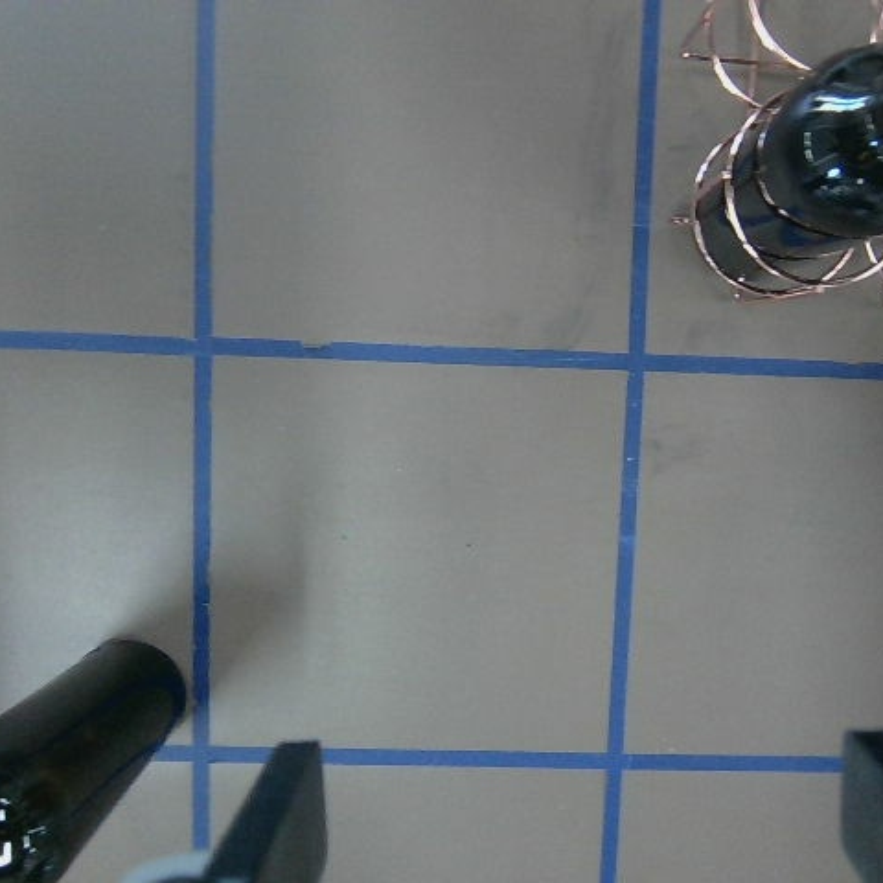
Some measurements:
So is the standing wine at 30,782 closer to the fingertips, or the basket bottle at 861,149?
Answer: The basket bottle
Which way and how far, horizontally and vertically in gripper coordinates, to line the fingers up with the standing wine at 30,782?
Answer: Left by 20.8 cm and down by 9.6 cm
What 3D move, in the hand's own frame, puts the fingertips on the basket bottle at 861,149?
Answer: Right by 11.2 cm, up by 14.9 cm and forward by 15.7 cm
